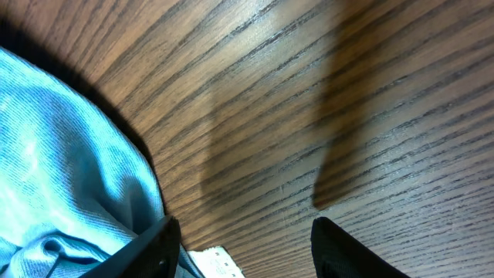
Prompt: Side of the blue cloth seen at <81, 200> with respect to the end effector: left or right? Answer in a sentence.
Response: To bring the tool in line with the blue cloth seen at <81, 200>, nudge it left.

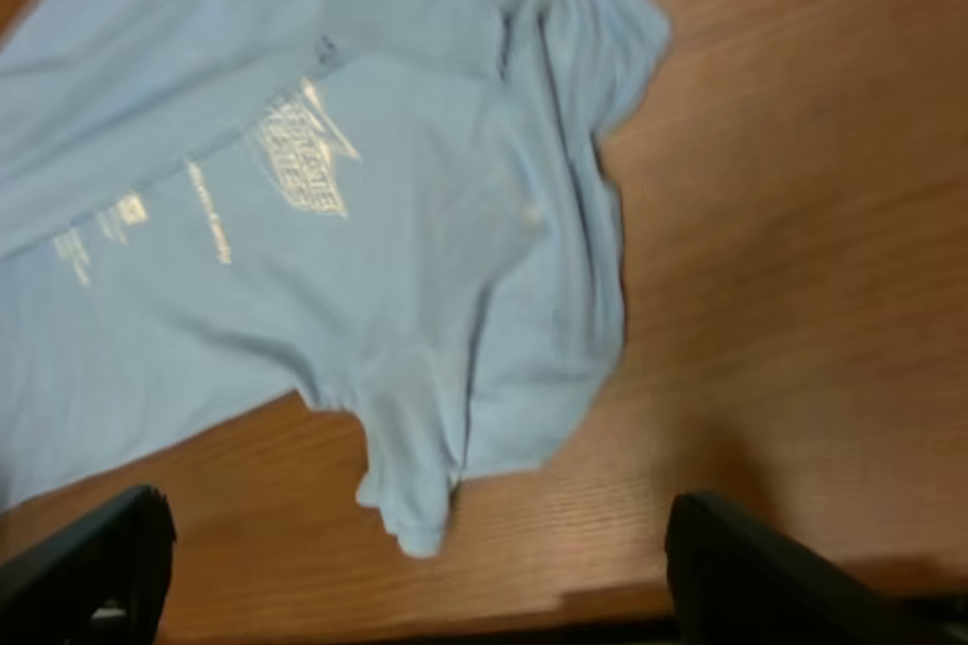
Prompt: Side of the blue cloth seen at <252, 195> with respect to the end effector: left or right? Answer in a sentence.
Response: To bring the tool in line with the blue cloth seen at <252, 195>, nudge it left.

